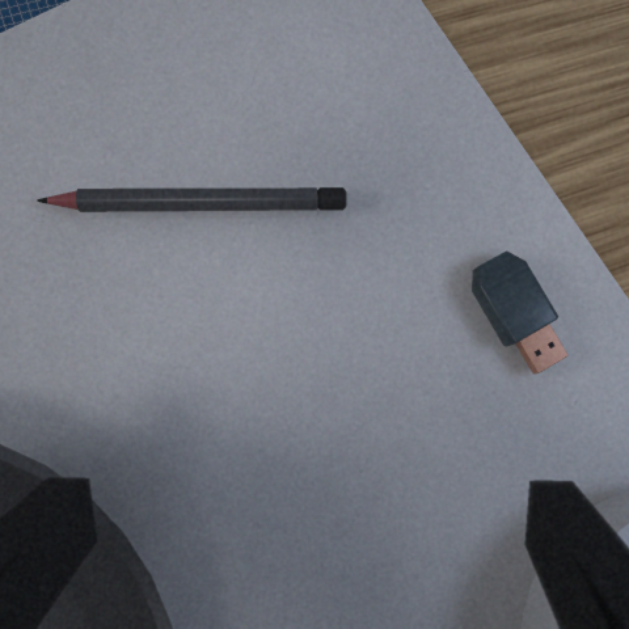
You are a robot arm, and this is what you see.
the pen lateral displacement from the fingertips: Left: 4.1 centimetres.
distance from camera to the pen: 19.2 centimetres.
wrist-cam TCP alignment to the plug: Right: 5.9 centimetres, up: 1.5 centimetres.
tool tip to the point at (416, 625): 9.8 centimetres.
